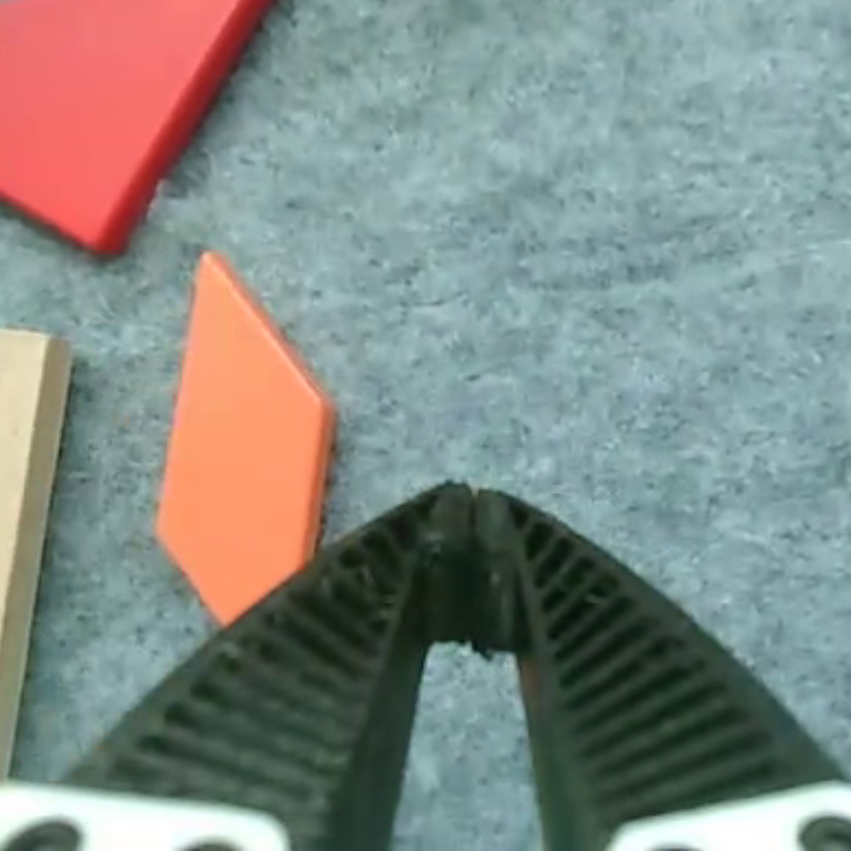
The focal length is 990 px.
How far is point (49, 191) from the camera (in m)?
0.175
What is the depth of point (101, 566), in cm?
17.2
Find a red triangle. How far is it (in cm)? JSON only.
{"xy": [75, 73], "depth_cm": 17.8}
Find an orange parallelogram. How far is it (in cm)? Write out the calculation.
Position in the image: (246, 435)
Edge pixels: (172, 431), (330, 457)
Size in the image = sqrt((330 - 172)**2 + (457 - 431)**2) = 160 px
Physical size ~ 2.9 cm
Depth = focal length * physical size / size in the image = 990 * 2.9 / 160 = 17.9 cm
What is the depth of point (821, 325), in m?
0.173
